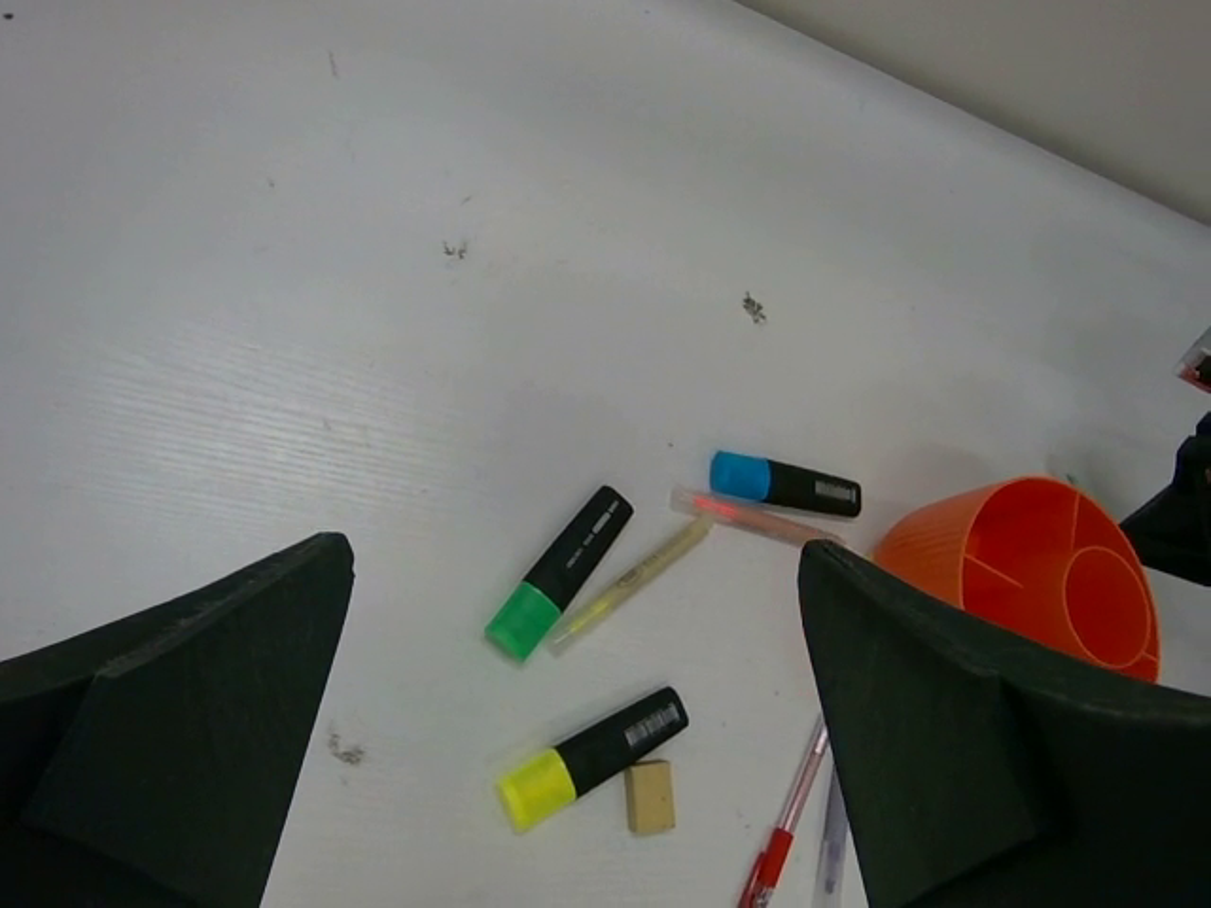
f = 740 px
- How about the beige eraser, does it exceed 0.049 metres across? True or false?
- False
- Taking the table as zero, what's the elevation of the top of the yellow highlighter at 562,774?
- Its top is 0.017 metres up.
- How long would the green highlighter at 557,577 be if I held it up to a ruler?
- 0.103 metres end to end.
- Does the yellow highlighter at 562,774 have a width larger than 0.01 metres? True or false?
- True
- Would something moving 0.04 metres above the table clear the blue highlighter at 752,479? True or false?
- True
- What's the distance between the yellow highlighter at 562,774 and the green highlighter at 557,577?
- Roughly 0.095 metres in a straight line.
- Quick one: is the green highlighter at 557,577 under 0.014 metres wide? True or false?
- False
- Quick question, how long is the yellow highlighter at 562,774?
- around 0.104 metres
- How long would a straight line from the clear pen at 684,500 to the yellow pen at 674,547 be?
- Just about 0.030 metres.
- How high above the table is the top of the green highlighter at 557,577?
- It reaches 0.017 metres.
